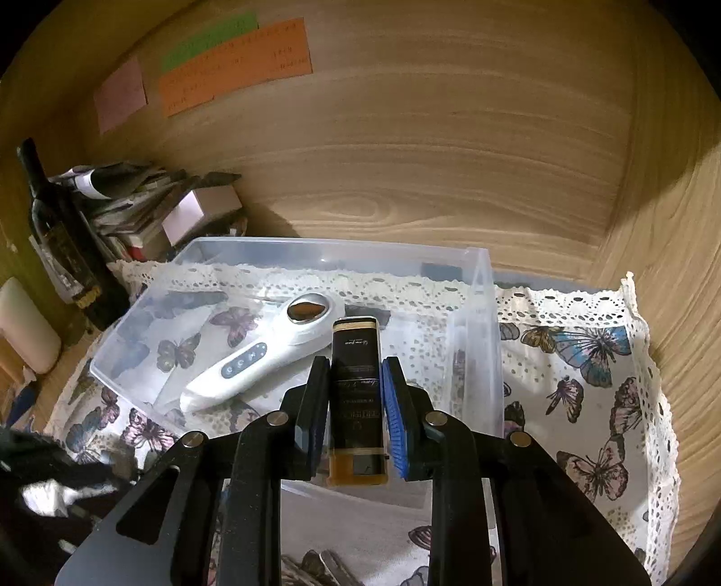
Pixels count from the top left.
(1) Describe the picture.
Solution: A black gripper holds a small dark bottle with an amber end over a clear plastic bin containing a white handheld device, on a butterfly-print cloth with lace edging.
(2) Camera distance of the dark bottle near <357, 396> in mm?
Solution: 106 mm
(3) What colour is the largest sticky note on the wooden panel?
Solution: The largest sticky note is orange.
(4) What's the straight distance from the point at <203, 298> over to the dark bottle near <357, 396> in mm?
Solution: 239 mm
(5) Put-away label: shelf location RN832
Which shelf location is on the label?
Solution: Shelf location RN832
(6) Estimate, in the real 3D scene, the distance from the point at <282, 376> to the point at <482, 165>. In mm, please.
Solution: 252 mm
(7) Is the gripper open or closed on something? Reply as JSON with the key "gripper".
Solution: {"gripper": "closed on something"}
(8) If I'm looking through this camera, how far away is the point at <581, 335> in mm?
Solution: 183 mm
